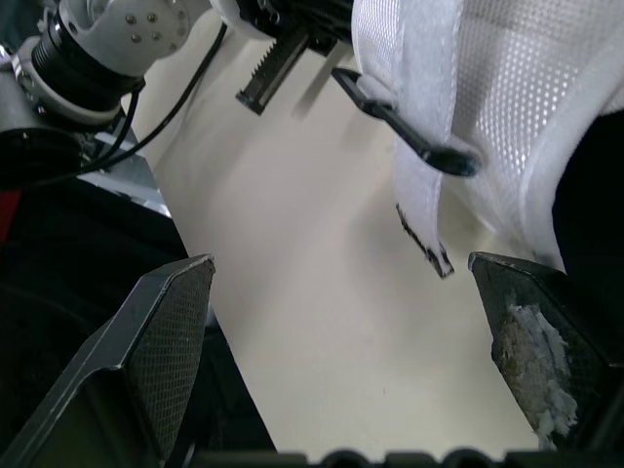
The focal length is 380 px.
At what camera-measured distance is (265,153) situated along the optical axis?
22.7cm

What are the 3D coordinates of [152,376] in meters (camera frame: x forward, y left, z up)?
(0.065, 0.028, -0.024)

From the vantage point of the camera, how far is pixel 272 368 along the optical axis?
0.182m

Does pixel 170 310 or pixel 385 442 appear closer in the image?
pixel 170 310

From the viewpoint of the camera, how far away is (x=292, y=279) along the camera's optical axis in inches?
7.35

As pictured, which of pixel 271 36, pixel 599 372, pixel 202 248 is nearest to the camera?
pixel 599 372

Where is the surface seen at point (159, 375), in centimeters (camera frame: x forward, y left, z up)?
(6.8, 2.8, -2.5)

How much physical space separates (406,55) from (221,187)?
7.07 inches

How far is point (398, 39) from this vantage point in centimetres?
9.4

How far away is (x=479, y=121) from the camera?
3.35 inches

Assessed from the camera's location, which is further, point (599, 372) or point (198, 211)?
point (198, 211)

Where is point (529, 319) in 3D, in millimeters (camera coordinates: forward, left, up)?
(73, -42, -16)

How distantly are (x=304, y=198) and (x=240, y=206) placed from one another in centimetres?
5.3

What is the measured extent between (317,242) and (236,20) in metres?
0.114

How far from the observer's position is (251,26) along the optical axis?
0.601 ft

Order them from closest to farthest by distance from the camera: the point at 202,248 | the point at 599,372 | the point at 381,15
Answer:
the point at 599,372 → the point at 381,15 → the point at 202,248

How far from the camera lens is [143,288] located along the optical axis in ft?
0.243

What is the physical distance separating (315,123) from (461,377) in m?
0.142

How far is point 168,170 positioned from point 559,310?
0.297 meters

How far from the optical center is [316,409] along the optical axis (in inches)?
6.28

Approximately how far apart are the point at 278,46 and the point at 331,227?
0.289 feet

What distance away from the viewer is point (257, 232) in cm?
21.4

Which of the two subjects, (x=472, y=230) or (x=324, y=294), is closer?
(x=472, y=230)
